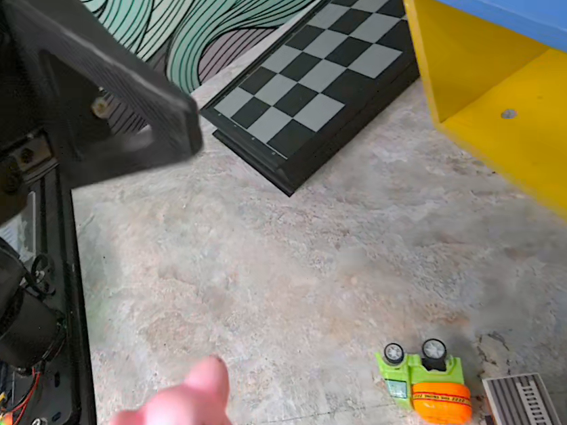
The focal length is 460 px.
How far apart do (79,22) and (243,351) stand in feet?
0.943

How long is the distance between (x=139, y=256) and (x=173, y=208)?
0.202 feet

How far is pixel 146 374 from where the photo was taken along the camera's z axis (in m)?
0.378

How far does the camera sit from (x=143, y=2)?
0.569m

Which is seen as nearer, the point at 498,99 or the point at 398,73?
the point at 498,99

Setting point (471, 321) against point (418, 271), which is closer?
point (471, 321)

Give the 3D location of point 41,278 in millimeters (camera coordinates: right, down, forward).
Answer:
(-274, 71, 473)

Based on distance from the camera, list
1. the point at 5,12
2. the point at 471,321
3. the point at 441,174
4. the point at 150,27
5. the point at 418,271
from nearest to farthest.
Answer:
the point at 5,12
the point at 471,321
the point at 418,271
the point at 441,174
the point at 150,27

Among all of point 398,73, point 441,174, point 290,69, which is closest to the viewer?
point 441,174

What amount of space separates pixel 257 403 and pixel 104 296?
204 millimetres

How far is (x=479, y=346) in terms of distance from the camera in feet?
1.024

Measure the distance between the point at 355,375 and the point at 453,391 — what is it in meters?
0.064

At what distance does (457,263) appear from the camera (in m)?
0.347

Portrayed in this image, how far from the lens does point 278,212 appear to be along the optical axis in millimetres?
430

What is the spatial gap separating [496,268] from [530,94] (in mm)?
139

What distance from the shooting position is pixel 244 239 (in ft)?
1.397

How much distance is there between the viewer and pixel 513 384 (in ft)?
0.859

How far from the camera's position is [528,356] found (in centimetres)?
30.1

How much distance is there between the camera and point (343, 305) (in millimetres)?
356

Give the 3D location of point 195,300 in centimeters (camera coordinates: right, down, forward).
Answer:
(-8.2, 7.3, 40.5)

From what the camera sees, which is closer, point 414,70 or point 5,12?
point 5,12

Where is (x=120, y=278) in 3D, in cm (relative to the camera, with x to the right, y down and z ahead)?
(-17.0, 6.4, 45.2)

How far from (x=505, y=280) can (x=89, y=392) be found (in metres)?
0.333
